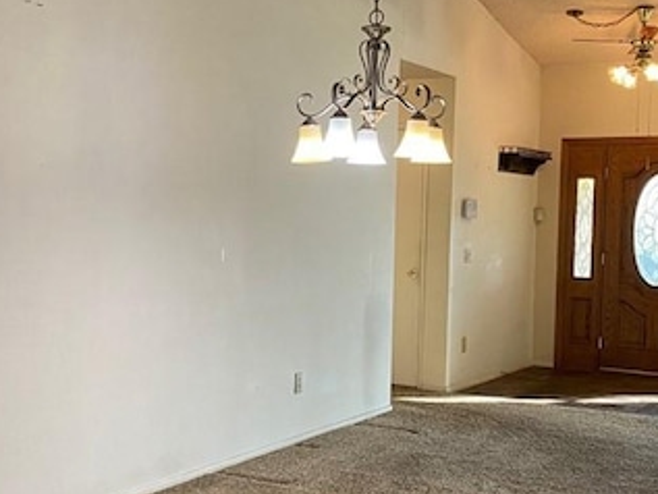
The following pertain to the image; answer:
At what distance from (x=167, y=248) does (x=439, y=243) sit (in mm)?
3146

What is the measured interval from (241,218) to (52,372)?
141 centimetres

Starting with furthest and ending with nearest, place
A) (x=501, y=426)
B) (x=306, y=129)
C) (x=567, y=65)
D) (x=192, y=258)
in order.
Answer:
(x=567, y=65), (x=501, y=426), (x=192, y=258), (x=306, y=129)

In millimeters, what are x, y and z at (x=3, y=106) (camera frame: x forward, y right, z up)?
(3842, -1213, 521)

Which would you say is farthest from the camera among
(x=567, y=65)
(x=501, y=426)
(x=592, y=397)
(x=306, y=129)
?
(x=567, y=65)

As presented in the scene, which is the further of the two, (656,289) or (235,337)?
(656,289)

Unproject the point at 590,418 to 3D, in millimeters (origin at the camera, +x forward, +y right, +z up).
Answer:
(6547, 1679, -1100)

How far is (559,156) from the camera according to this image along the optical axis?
8.79 metres

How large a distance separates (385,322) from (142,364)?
7.40ft

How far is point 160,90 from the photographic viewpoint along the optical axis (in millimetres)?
4612

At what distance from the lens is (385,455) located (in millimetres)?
5412

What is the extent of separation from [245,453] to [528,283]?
426 centimetres

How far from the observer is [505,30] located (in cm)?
800

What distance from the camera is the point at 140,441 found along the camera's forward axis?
4.58 m

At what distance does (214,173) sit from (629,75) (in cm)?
357

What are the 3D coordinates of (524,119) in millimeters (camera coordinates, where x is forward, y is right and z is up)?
(8538, 1623, 1059)

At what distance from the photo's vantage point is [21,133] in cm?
392

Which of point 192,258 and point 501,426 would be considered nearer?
point 192,258

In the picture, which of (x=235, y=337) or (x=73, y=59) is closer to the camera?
(x=73, y=59)

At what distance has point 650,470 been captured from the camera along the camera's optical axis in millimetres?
5195

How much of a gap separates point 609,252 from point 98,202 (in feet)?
17.8

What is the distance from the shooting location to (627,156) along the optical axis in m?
8.50

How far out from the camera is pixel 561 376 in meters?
8.37
